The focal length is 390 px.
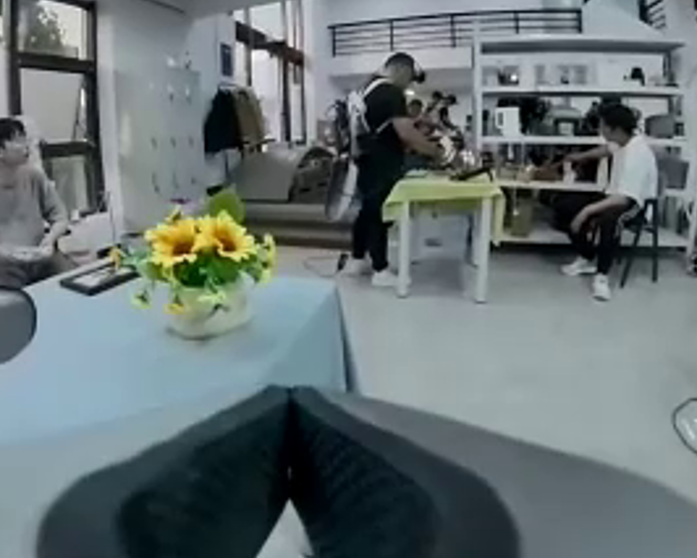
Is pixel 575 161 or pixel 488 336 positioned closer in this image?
pixel 488 336

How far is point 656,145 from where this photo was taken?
275.2 cm

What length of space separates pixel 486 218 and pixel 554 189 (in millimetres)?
1485

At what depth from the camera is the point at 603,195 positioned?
295.0cm

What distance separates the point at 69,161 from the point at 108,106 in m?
0.674

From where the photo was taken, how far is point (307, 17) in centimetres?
482.9

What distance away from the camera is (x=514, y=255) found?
11.173 ft

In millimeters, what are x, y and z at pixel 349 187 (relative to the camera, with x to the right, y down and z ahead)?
(16, -594, 2537)

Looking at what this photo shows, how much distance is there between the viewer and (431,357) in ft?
6.499

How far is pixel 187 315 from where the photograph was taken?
1.737ft

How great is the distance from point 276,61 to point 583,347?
503.3 centimetres

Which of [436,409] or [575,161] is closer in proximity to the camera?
[436,409]

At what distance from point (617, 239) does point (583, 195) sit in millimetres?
866

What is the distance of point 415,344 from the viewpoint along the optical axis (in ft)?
6.911

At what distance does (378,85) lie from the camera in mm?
2316

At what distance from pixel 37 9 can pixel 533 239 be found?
486.8cm

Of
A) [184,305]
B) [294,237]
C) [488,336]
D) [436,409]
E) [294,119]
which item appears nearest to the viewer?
[184,305]

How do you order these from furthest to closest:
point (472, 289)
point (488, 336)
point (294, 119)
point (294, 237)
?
point (294, 119), point (294, 237), point (472, 289), point (488, 336)

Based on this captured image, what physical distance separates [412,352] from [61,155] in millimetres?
3443

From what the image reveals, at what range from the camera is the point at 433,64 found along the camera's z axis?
15.971 ft

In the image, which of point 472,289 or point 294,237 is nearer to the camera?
point 472,289

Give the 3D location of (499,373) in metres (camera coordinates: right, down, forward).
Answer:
(0.693, 0.446, 1.830)

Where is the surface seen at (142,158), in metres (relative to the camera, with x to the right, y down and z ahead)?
(-1.906, -1.071, 3.221)
